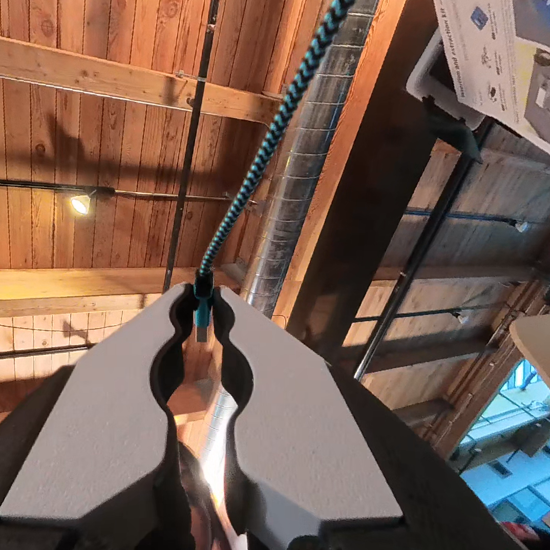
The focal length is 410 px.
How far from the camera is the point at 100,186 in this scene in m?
2.528

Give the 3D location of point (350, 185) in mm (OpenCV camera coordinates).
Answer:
(431, -530, 2775)

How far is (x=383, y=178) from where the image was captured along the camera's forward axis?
2.559 metres

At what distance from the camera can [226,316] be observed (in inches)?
4.57

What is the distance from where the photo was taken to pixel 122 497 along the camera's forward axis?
60 mm

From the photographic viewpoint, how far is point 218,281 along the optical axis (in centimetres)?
314.2

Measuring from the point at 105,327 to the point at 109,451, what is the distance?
3189 mm

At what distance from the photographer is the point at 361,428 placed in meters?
0.081

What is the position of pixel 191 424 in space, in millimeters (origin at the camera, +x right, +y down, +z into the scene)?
(-763, 1368, 3527)

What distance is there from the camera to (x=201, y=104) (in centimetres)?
229.3

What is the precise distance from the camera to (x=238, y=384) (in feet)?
0.320

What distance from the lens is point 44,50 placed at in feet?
5.811

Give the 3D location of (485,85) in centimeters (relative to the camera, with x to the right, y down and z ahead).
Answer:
(26.5, -24.1, 63.5)
